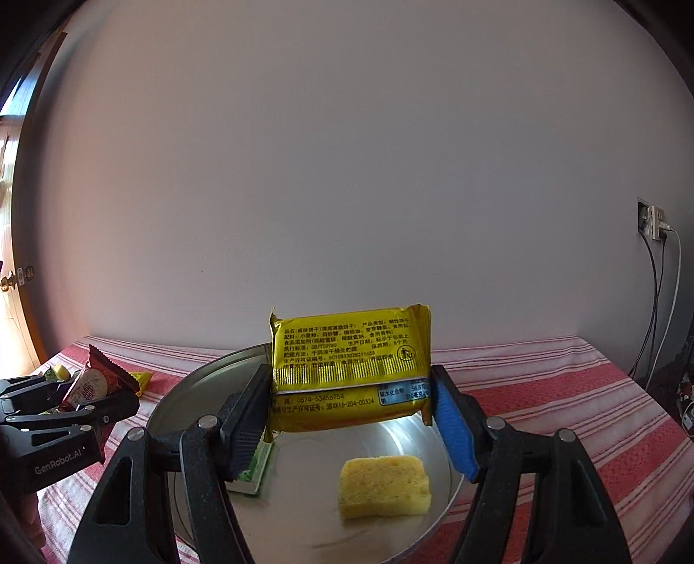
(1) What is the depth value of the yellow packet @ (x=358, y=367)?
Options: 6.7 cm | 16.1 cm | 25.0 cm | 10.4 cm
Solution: 10.4 cm
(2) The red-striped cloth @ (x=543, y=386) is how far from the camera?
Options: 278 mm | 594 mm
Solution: 278 mm
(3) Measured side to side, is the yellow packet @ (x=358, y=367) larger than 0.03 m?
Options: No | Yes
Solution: Yes
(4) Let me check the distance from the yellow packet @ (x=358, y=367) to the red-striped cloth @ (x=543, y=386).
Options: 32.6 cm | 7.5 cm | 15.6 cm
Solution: 32.6 cm
